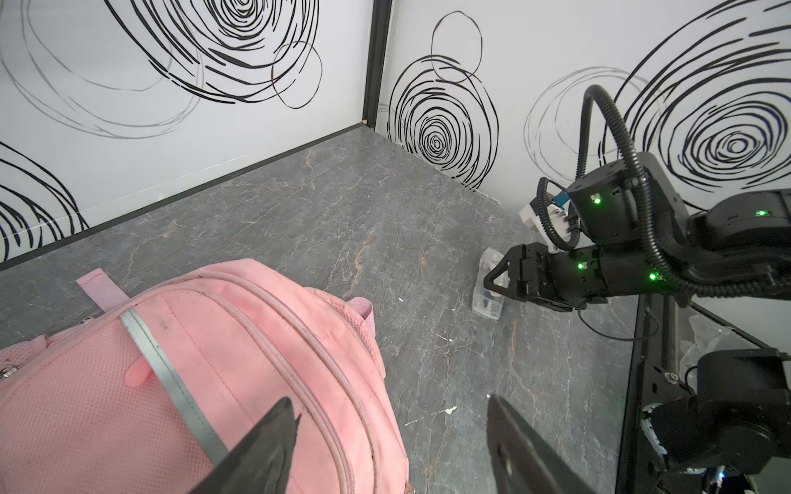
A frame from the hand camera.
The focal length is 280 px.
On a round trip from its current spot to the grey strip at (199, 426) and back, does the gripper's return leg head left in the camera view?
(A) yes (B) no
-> (B) no
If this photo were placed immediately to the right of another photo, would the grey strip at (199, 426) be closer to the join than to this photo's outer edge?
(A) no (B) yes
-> (B) yes
